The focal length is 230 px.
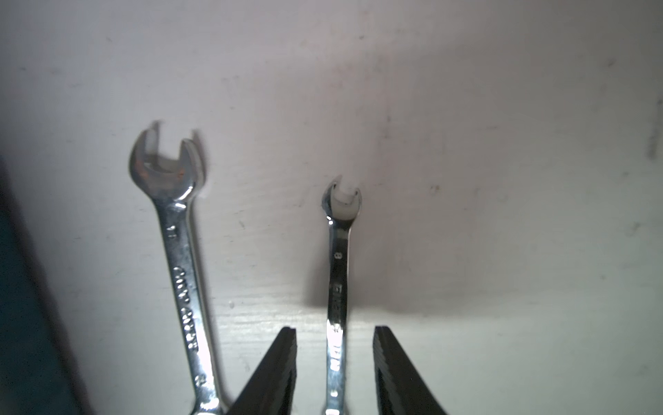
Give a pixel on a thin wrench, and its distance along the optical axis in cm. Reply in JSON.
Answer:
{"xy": [338, 258], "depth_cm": 10.2}

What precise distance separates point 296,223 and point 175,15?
89mm

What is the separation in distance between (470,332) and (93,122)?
18.6 cm

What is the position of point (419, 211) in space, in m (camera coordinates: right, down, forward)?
(0.038, 0.002, 0.098)

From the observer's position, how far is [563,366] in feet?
0.344

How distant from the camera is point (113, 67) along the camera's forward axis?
0.311ft

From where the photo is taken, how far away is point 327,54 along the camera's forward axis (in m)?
0.090

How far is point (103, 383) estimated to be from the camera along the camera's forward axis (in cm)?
12.1

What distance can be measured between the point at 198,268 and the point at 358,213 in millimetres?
78

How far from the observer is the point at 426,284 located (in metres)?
0.103

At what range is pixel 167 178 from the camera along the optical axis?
0.098m

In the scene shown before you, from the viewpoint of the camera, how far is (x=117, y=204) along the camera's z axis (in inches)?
4.12

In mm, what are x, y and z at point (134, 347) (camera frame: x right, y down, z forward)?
(-99, 66, 117)

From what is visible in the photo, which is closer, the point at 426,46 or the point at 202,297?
the point at 426,46

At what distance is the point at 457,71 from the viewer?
3.49 inches

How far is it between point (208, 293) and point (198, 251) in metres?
0.020
